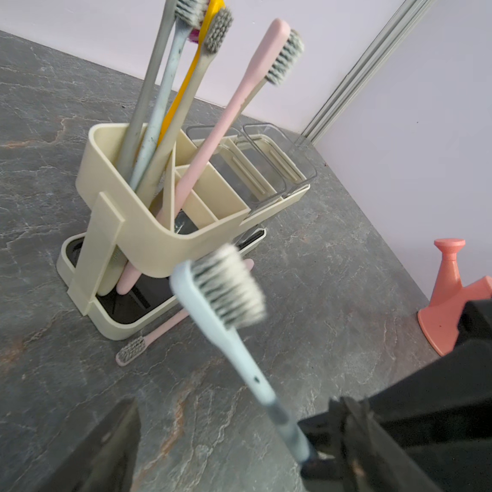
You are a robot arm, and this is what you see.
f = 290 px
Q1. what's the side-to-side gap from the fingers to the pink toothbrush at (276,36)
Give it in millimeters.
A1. 19 millimeters right

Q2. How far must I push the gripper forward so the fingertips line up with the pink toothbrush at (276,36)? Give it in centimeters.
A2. 7.9 centimeters

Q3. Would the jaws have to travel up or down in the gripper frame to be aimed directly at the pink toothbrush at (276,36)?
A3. up

